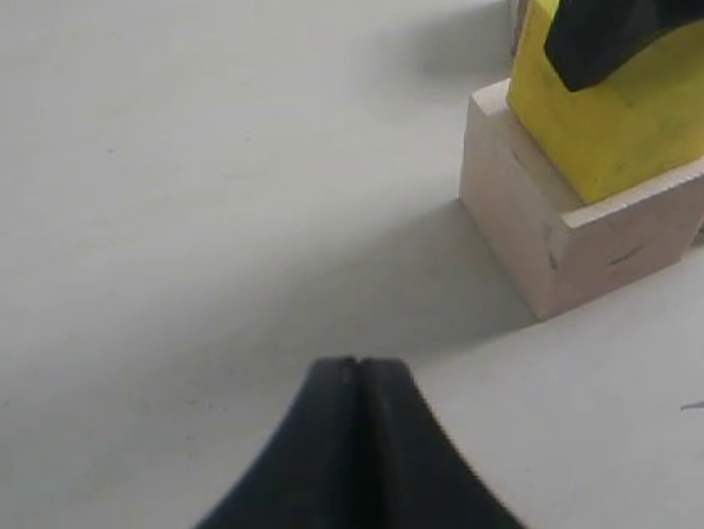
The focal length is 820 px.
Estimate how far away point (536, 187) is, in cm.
33.2
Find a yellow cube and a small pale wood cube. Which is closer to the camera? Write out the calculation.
Yellow cube: at (658, 112), depth ~ 28.4 cm
Small pale wood cube: at (566, 251), depth ~ 33.2 cm
Depths: 28.4 < 33.2
Answer: yellow cube
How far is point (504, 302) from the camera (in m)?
0.388
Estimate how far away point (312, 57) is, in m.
0.487
